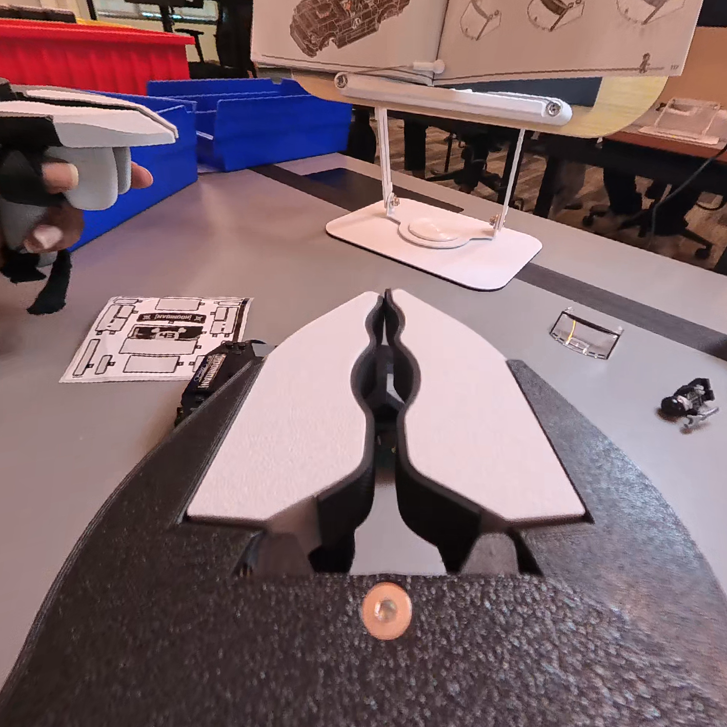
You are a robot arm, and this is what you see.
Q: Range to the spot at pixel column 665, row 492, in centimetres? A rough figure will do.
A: 23 centimetres
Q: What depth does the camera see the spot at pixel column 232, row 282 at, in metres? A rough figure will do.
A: 0.38 metres
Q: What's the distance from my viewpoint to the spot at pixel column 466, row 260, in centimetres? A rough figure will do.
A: 43 centimetres
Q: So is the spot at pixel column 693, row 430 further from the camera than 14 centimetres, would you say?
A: yes
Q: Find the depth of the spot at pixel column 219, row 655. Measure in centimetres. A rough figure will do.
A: 5 centimetres
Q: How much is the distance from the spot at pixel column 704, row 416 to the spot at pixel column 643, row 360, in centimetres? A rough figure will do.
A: 7 centimetres
